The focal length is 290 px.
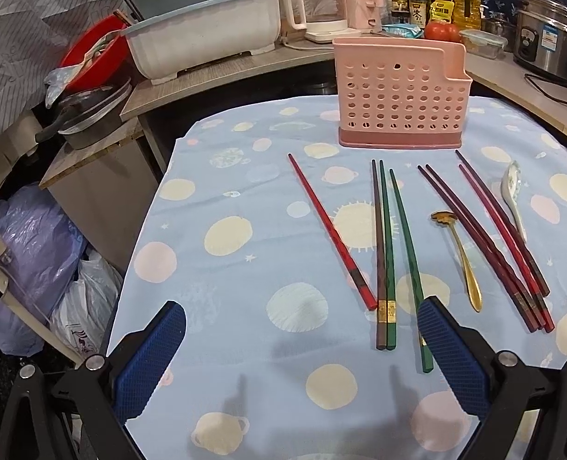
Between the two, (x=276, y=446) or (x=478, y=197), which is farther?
(x=478, y=197)

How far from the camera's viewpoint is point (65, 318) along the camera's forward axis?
27.83 inches

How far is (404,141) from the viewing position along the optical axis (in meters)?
0.354

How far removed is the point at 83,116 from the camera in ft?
1.841

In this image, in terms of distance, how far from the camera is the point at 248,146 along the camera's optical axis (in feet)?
1.354

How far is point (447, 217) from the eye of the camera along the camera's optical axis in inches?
10.17

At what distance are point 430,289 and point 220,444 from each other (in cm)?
20.4

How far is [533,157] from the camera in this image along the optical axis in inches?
11.65

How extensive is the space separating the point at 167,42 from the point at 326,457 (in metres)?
0.759

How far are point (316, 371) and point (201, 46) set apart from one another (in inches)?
27.32

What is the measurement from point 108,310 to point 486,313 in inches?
38.09

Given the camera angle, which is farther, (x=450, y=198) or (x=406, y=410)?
(x=450, y=198)

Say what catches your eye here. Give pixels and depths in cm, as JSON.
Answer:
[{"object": "pink utensil holder", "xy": [401, 101], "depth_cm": 31.3}, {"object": "ceramic spoon", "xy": [513, 199], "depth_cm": 25.8}, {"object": "tablecloth", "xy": [252, 379], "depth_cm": 18.9}, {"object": "gold spoon", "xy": [461, 254], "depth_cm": 22.7}]

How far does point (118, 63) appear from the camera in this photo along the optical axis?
0.610 metres

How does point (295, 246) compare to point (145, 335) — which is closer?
point (145, 335)

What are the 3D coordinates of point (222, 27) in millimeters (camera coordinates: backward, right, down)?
(-539, -151, -474)

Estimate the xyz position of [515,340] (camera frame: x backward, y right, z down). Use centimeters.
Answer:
(-16.1, 18.4, 9.3)

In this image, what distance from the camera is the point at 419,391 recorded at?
16.0cm
